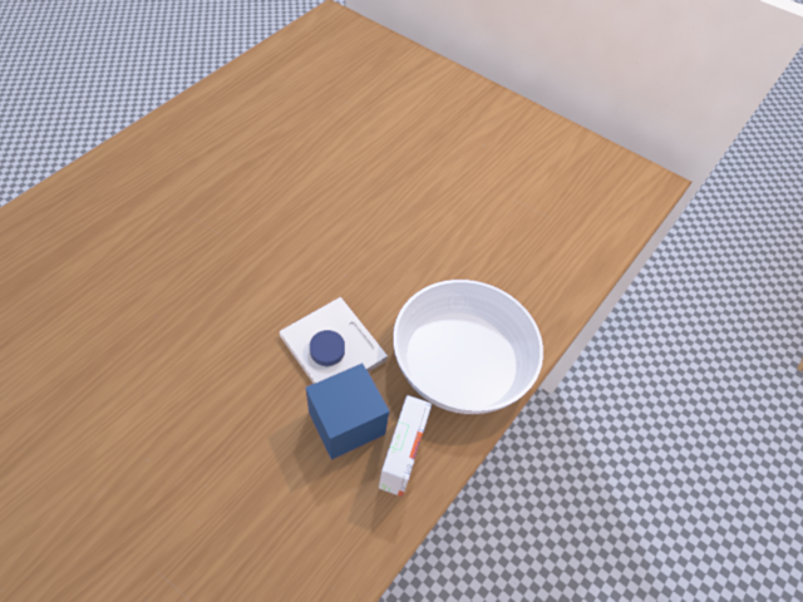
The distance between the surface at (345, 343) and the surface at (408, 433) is 0.126m.
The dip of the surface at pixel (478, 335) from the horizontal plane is 0°.
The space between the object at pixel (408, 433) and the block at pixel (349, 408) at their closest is 0.009m.
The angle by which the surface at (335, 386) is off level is 0°.
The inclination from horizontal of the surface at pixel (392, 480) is 89°.
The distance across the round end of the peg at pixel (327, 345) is 0.035m.
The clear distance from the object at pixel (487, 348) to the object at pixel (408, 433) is 0.009m.
